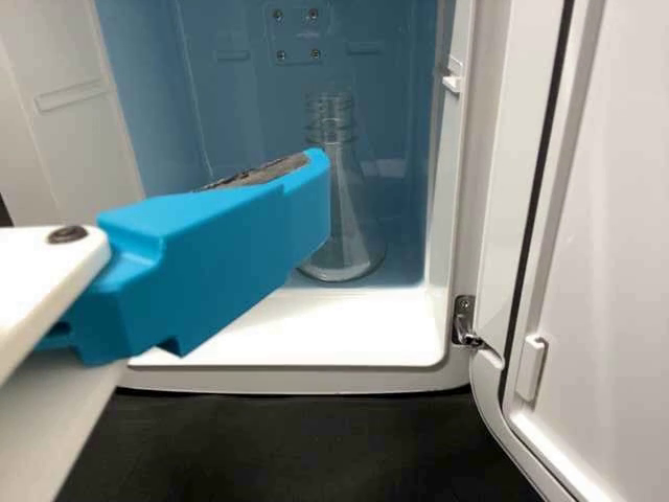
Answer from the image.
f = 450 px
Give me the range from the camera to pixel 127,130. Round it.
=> 0.30 metres
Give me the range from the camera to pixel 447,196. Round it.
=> 0.25 metres
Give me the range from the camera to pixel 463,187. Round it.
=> 0.23 metres
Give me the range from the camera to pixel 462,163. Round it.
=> 0.22 metres
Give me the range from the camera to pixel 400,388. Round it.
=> 0.29 metres
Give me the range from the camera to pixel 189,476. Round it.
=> 0.25 metres
